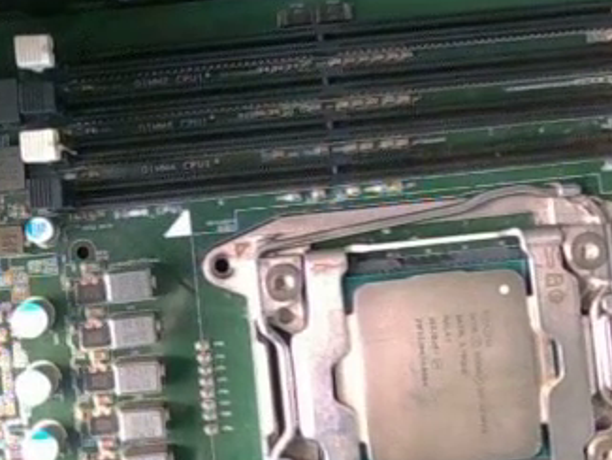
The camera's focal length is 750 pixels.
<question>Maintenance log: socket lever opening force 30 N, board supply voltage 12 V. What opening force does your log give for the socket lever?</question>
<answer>30 N</answer>
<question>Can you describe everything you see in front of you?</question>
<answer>I'm looking down at a green circuit board with a square, silver-topped processor held in a metal frame at the lower right. Long dark memory slots run across the top, two of them with white latches at the left end. Down the left side are rows of small grey blocks and round components with blue and white tops.</answer>
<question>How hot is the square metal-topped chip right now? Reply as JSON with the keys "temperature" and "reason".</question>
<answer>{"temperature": null, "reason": "I can't tell how hot the chip is from a photo."}</answer>
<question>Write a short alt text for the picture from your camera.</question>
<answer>Close-up of a green computer motherboard with a processor in its socket below a row of empty memory slots.</answer>
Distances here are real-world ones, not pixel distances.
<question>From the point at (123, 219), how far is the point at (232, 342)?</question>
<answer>Around 4 cm.</answer>
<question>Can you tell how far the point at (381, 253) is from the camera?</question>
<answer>Around 17 cm.</answer>
